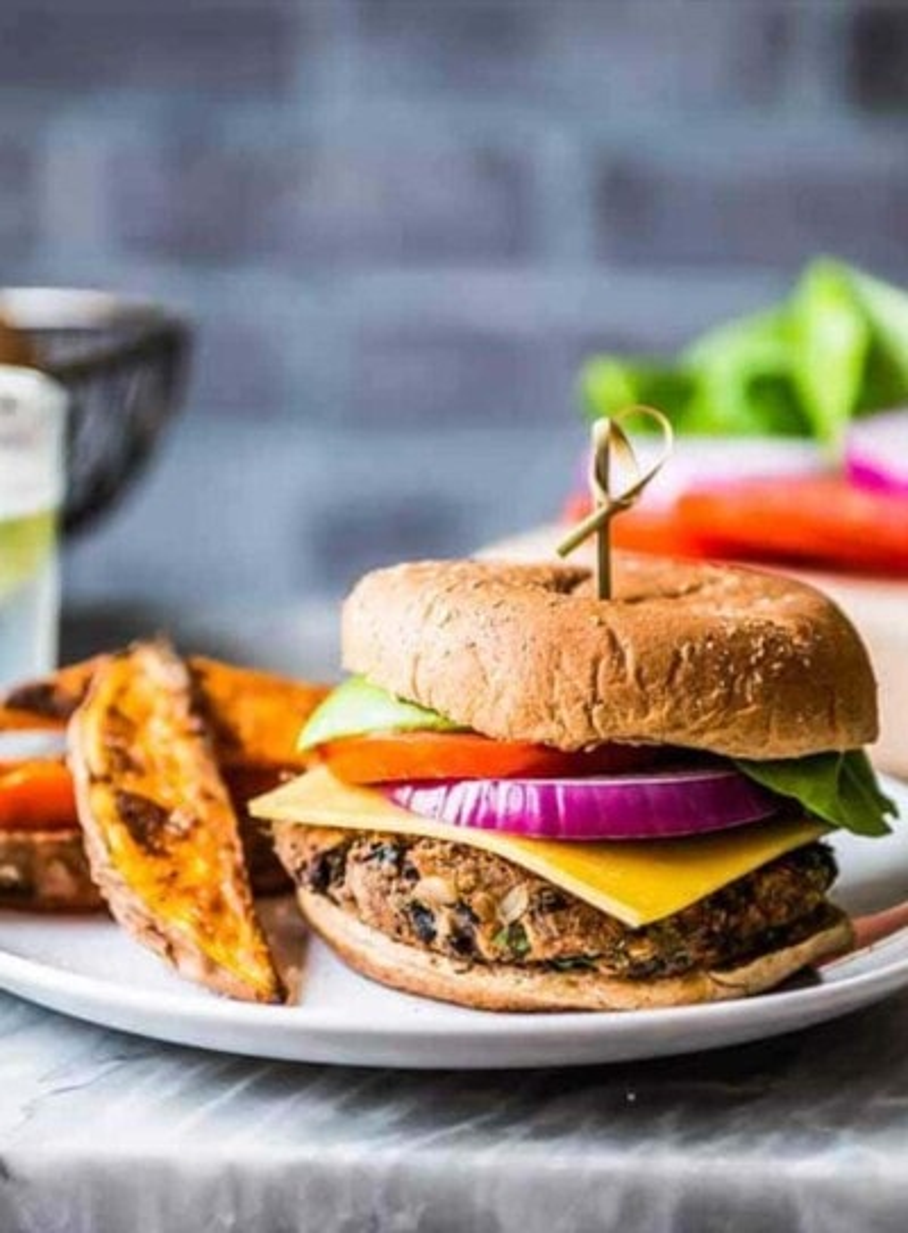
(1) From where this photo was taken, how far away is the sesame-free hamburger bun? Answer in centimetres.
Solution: 80.0 cm
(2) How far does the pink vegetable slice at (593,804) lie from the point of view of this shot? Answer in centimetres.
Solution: 80.0 cm
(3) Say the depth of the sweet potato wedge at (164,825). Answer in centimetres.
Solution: 84.8 cm
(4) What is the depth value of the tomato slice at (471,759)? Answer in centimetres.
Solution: 81.1 cm
